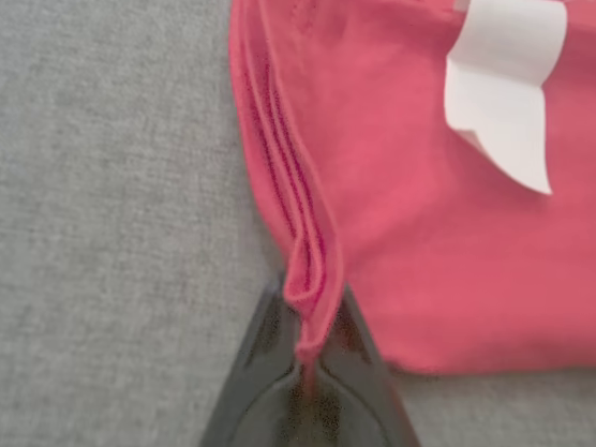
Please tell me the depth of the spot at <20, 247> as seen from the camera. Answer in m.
roughly 0.092 metres
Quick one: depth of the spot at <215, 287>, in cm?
roughly 9.6 centimetres
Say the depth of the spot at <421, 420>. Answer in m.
roughly 0.091 metres
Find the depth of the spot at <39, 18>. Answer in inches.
roughly 5.0 inches
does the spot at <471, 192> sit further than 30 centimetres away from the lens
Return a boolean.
false
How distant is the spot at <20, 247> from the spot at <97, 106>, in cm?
roughly 3.7 centimetres
